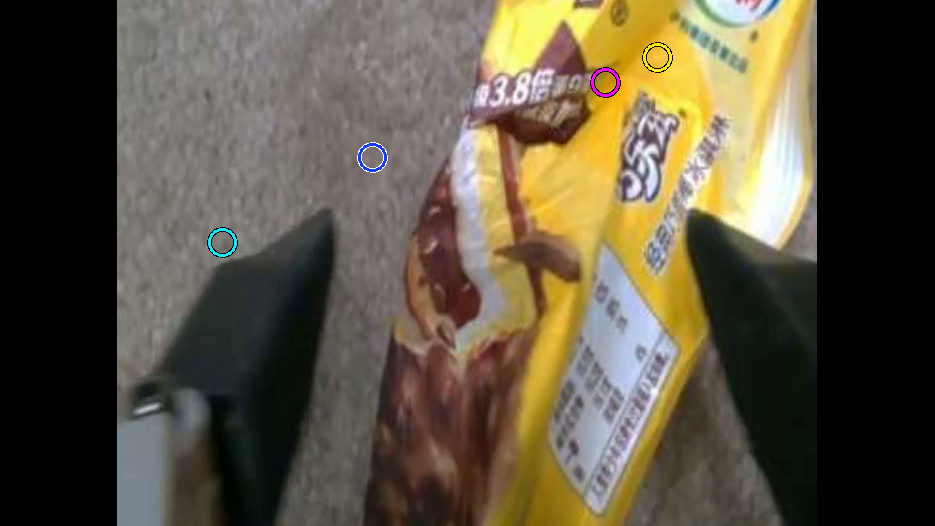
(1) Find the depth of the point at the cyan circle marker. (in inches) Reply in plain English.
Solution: 6.0 inches, roughly.
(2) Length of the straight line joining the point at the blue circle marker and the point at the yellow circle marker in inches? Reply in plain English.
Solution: They're about 2.8 inches apart.
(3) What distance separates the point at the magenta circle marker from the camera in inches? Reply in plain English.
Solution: Looks like 5.1 inches.
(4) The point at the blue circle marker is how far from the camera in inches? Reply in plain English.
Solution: Depth: 6.2 inches.
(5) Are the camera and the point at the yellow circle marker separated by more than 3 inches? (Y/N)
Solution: Y
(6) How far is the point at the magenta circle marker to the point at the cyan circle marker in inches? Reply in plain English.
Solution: Best guess: 3.8 inches.
